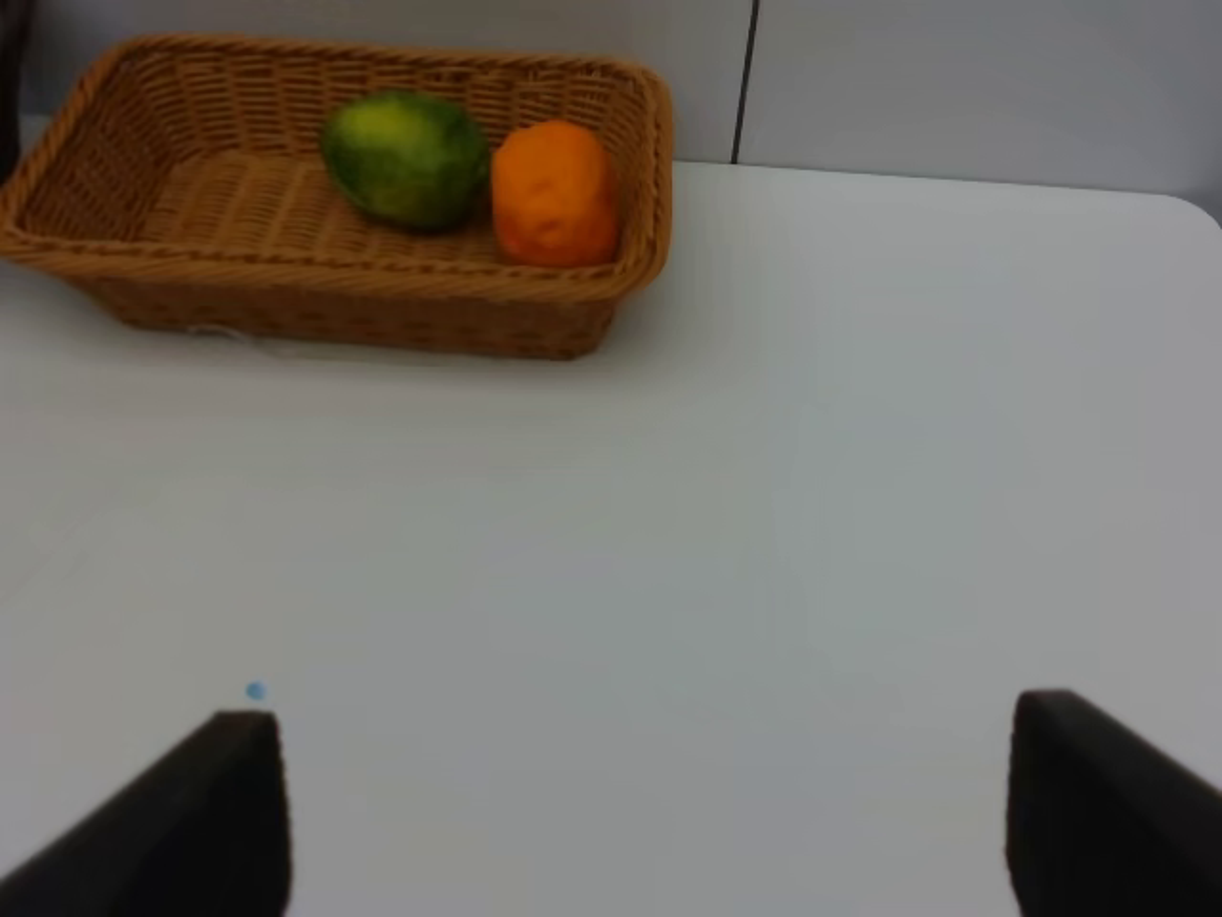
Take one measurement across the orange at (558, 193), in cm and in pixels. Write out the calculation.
Physical size ≈ 5.7 cm
Edge pixels: (493, 193), (615, 193)
Size in pixels = 615 - 493 = 122 px
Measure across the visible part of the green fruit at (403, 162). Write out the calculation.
Physical size ≈ 6.1 cm
Edge pixels: (393, 220), (416, 94)
Size in pixels = sqrt((416 - 393)^2 + (220 - 94)^2) = 128 px
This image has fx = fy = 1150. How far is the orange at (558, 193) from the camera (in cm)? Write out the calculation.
Distance from the camera = focal length * physical size / size in pixels = 1150 * 5.7 / 122 = 53.7 cm
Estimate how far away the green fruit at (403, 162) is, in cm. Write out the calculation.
Distance from the camera = focal length * physical size / size in pixels = 1150 * 6.1 / 128 = 54.8 cm
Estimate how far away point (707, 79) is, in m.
0.62
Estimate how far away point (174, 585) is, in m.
0.46
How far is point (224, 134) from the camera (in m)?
0.62
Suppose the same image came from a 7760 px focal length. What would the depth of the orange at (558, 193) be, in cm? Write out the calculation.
Distance from the camera = focal length * physical size / size in pixels = 7760 * 5.7 / 122 = 362.6 cm
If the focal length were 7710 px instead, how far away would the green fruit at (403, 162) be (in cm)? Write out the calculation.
Distance from the camera = focal length * physical size / size in pixels = 7710 * 6.1 / 128 = 367.4 cm
